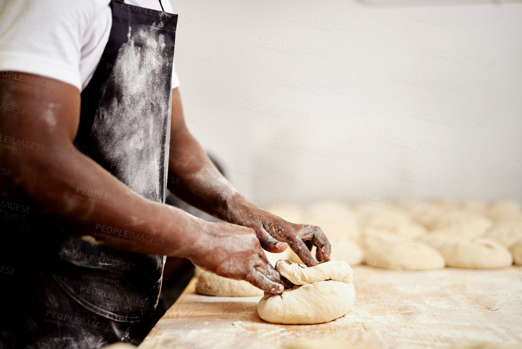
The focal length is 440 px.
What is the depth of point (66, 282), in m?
0.659
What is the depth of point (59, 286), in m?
0.656
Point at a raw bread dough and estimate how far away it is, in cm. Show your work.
Location: (232, 284)
Edge pixels: (197, 292), (289, 255)
Size in the image = √((289 − 197)² + (292 − 255)²) = 99 px
Real size ≈ 21.4 cm
Distance = focal length × real size ÷ size in the image = 440 × 21.4 ÷ 99 = 95.1 cm
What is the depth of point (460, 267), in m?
1.147
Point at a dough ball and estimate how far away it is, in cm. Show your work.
Location: (310, 294)
Edge pixels: (257, 311), (350, 280)
Size in the image = √((350 − 257)² + (311 − 280)²) = 98 px
Real size ≈ 16.8 cm
Distance = focal length × real size ÷ size in the image = 440 × 16.8 ÷ 98 = 75.4 cm
